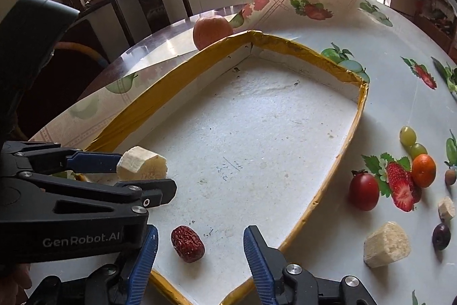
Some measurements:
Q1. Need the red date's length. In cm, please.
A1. about 3.0 cm

